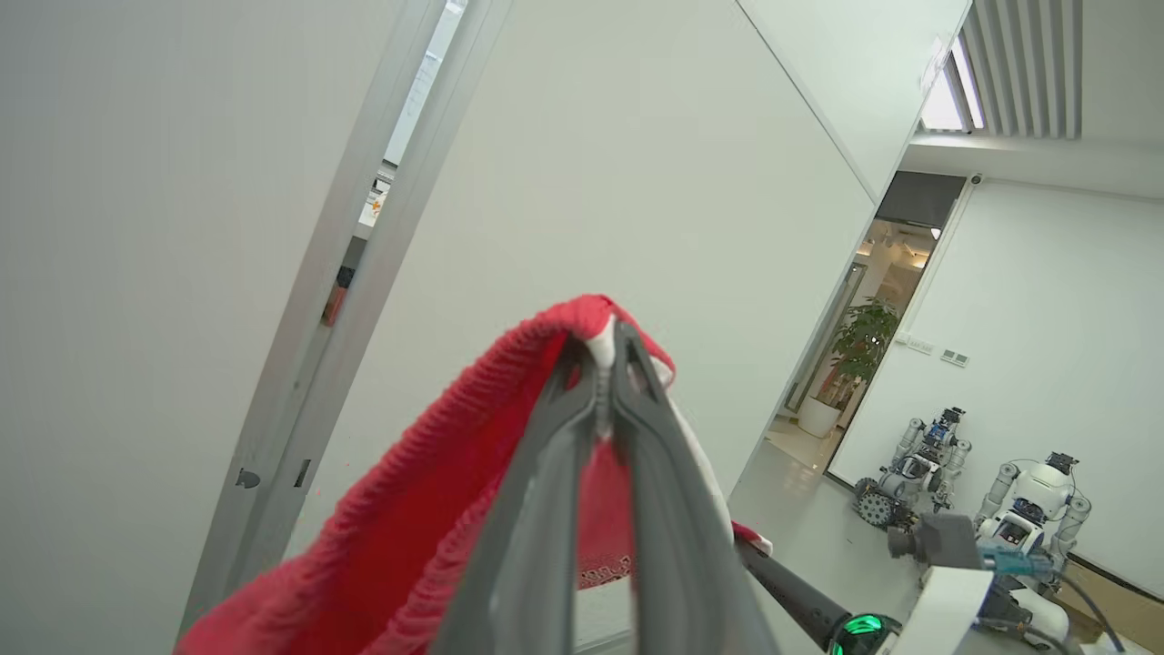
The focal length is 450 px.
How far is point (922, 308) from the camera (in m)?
3.650
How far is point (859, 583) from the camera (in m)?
2.110
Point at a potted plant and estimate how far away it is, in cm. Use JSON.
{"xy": [864, 337], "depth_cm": 408.1}
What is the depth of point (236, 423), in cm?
40.8
